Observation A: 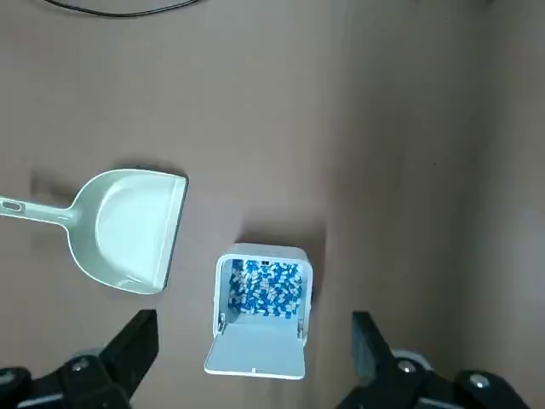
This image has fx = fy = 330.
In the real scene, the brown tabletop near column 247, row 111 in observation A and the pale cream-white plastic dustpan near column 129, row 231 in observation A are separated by 319 millimeters, point to point.
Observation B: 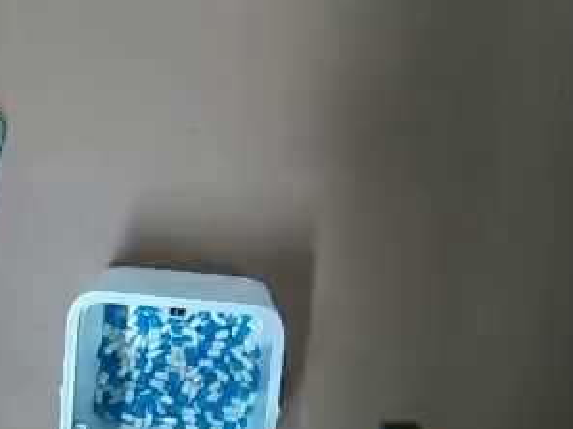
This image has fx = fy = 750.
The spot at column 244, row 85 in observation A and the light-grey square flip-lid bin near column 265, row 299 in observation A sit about 398 millimeters from each other.
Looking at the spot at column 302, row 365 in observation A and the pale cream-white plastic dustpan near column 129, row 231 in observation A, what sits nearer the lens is the spot at column 302, row 365 in observation A.
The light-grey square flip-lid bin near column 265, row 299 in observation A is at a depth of 626 millimeters.
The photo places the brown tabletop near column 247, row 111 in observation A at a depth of 604 millimeters.
